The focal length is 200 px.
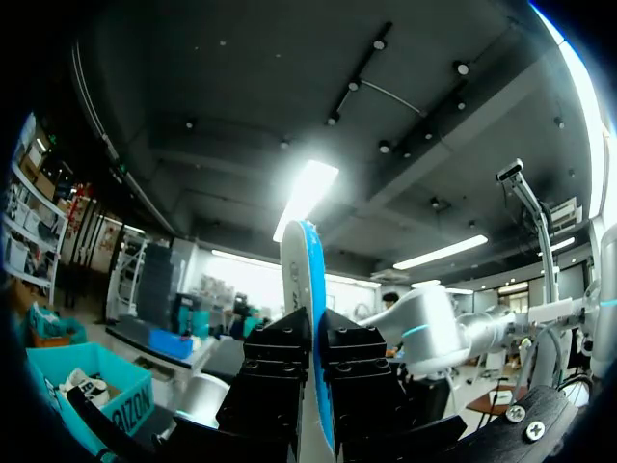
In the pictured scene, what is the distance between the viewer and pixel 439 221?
283.5 cm

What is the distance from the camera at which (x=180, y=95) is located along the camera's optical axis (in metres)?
1.468

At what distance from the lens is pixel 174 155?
2.087m

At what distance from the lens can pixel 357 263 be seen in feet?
15.673

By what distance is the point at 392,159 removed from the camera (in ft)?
6.609

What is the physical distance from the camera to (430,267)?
4.739m

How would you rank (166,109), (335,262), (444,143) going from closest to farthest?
(444,143)
(166,109)
(335,262)

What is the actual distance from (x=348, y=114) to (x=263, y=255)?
3434 millimetres

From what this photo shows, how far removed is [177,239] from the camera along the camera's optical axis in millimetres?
4184

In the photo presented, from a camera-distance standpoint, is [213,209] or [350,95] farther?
[213,209]

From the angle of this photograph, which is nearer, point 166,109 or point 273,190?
point 166,109

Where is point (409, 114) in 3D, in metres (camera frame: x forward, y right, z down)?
(1.491, 0.882, -1.136)

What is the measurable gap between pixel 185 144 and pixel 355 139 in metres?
2.115

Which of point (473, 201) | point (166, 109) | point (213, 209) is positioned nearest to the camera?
point (166, 109)

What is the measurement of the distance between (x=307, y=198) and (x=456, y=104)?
1.806m

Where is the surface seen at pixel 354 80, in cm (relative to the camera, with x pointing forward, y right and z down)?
(129.0, 33.0, -128.5)

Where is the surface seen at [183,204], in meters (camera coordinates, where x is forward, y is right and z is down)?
(3.602, -2.727, -0.668)

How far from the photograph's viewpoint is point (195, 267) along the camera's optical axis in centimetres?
431.0

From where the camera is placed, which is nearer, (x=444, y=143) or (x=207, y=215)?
(x=444, y=143)

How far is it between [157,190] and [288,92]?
270.9 cm

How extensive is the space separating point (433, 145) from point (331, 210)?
2079mm

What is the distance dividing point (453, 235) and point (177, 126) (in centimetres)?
440.7

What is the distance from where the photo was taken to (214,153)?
2.130 m
